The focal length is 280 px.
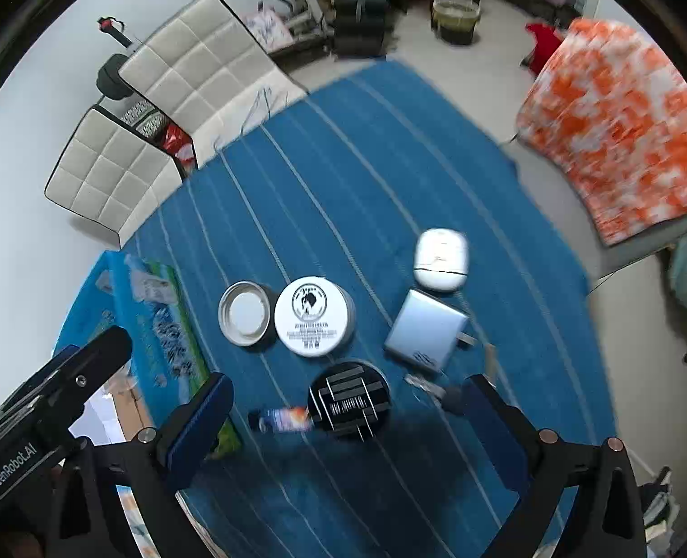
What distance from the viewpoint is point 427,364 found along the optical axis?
0.708ft

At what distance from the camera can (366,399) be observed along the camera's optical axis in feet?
0.73

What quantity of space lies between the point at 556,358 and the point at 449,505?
191mm

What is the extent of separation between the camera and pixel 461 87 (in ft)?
3.28

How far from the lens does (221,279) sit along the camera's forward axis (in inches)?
12.18

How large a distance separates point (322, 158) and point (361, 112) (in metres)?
0.08

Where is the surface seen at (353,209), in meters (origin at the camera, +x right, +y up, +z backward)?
(0.010, 0.071, -0.279)

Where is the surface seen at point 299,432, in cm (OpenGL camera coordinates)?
(-4.7, -16.2, -26.1)

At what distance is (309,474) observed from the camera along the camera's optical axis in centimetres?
25.1

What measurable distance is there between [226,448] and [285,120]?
404mm

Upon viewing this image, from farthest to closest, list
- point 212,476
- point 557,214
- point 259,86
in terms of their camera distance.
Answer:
1. point 259,86
2. point 557,214
3. point 212,476

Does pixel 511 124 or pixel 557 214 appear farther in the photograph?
pixel 511 124

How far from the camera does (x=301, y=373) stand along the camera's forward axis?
270mm

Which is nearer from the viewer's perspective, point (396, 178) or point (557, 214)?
point (396, 178)

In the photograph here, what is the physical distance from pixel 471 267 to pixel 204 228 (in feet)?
1.04

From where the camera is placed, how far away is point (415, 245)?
0.848 ft

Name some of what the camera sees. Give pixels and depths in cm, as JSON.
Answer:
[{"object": "silver charger", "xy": [424, 331], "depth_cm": 22.0}]

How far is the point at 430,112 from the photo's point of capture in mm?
271
